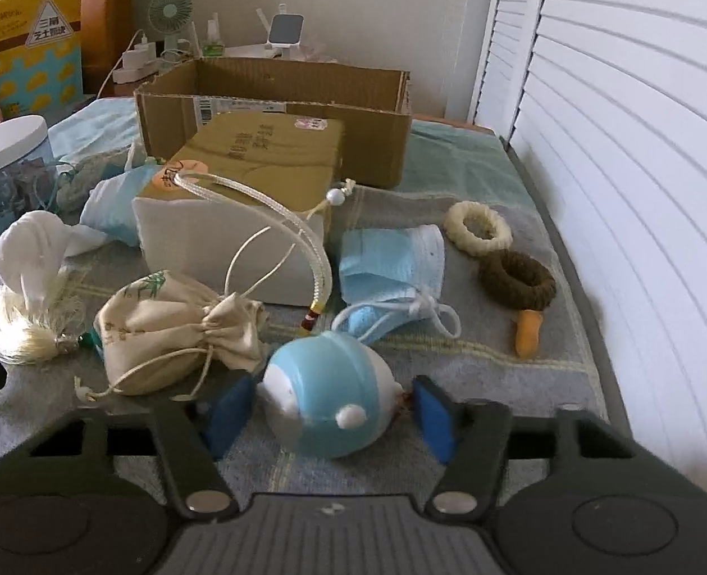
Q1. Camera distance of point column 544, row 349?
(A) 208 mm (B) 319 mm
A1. A

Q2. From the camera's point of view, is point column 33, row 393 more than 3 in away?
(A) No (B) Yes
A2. B

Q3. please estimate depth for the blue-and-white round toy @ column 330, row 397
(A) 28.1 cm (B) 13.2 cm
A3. B

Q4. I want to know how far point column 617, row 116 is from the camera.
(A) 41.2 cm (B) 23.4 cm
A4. B

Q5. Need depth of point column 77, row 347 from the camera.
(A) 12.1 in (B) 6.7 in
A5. B

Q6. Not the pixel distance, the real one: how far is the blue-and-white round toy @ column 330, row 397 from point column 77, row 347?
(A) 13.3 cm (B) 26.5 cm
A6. A

